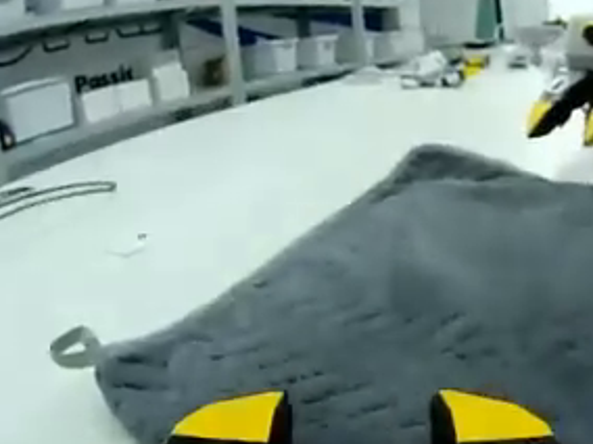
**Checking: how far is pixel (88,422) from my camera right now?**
The camera is 18.5 centimetres from pixel (88,422).

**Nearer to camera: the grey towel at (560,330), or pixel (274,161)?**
It looks like the grey towel at (560,330) is nearer.

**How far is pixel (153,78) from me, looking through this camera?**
249.0 centimetres from the camera.

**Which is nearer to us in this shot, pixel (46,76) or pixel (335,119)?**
Pixel (335,119) is nearer.

